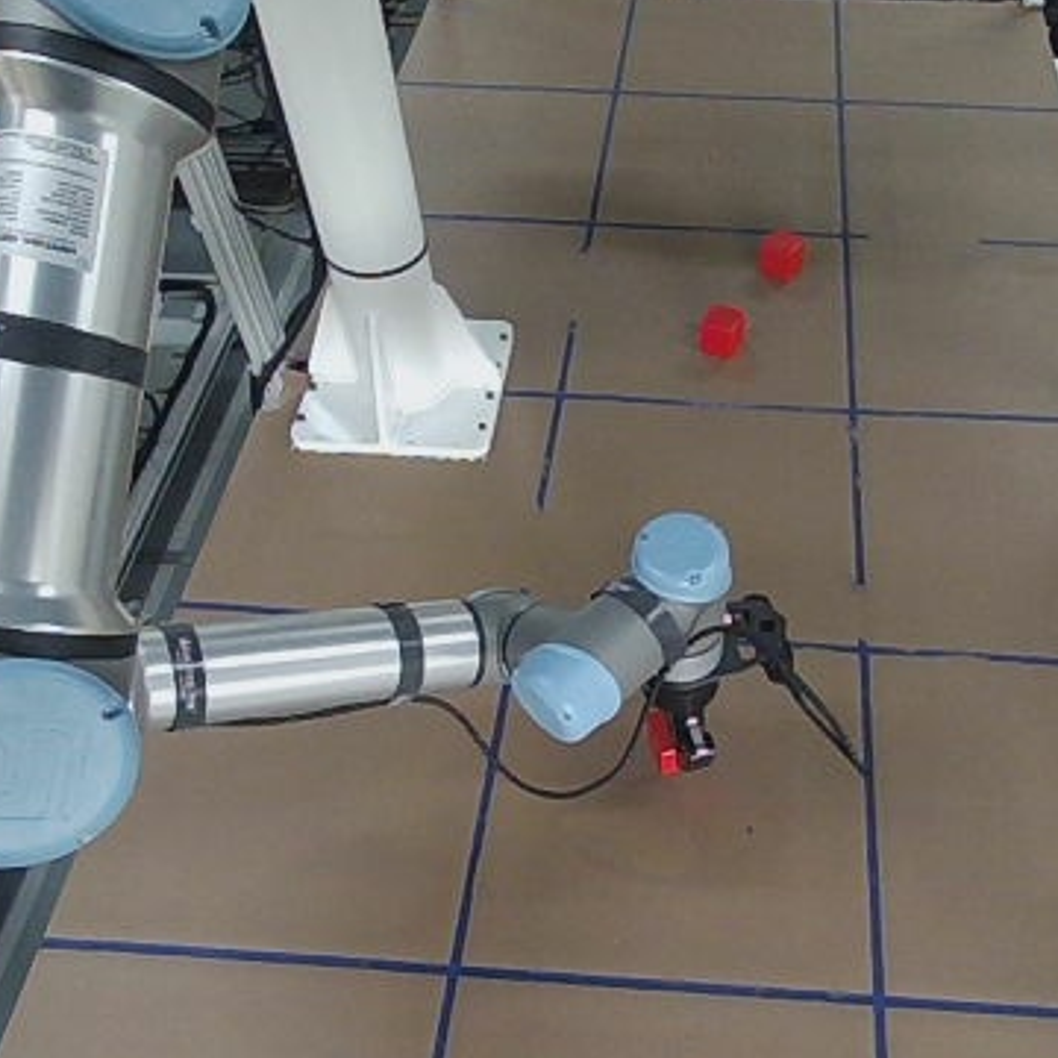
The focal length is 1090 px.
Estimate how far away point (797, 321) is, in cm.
157.5
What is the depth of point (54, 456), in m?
0.563
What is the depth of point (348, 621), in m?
0.825
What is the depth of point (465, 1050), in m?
0.979
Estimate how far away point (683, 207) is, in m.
1.740
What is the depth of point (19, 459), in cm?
55.7
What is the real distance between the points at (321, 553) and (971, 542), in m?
0.794
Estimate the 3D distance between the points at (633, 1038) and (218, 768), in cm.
52.6
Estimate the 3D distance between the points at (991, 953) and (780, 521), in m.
0.579
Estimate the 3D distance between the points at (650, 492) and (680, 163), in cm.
75.8
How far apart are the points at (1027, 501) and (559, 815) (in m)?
0.719
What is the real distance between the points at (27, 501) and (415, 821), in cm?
60.9
